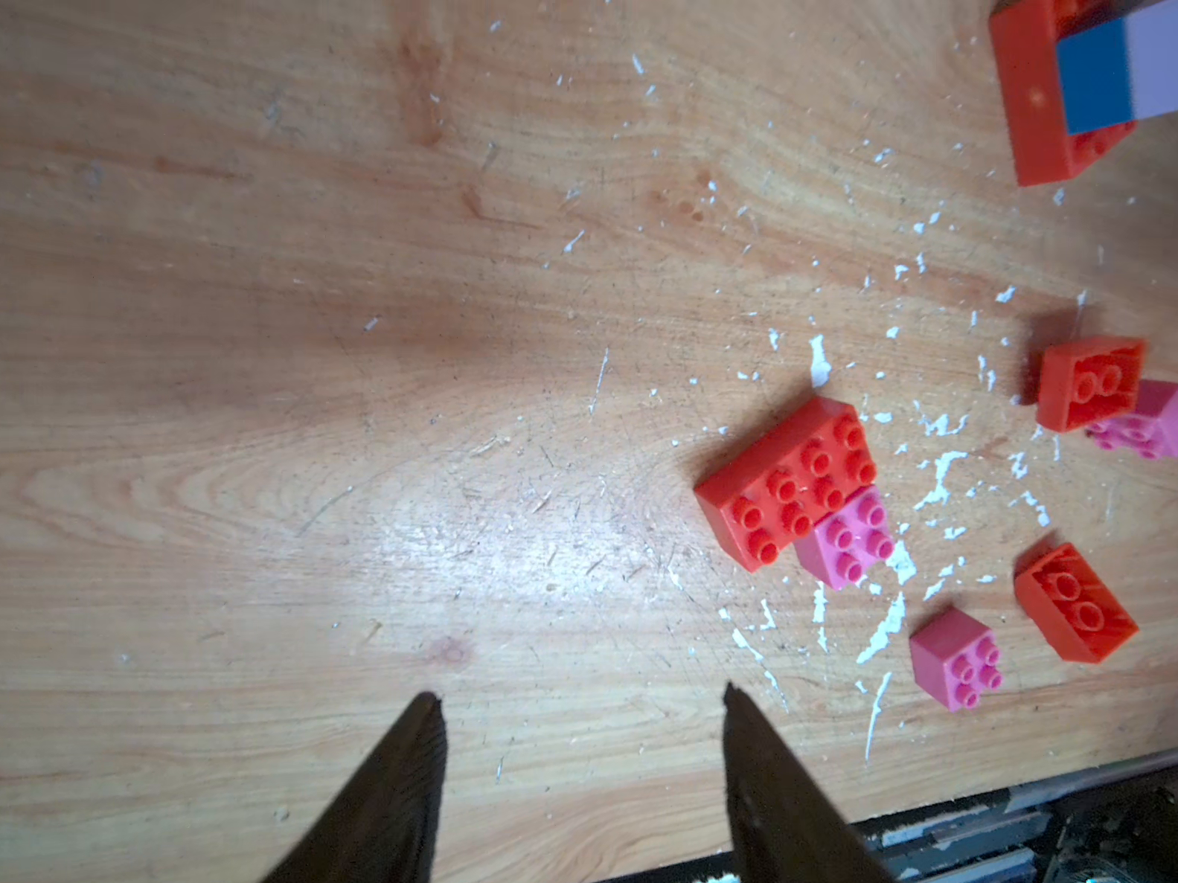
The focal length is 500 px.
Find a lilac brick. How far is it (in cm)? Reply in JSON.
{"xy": [847, 544], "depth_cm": 19.3}
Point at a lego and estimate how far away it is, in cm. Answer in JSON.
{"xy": [1075, 611], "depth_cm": 25.4}
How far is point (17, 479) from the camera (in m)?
0.13
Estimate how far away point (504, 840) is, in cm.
20.4
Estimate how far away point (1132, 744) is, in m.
0.35
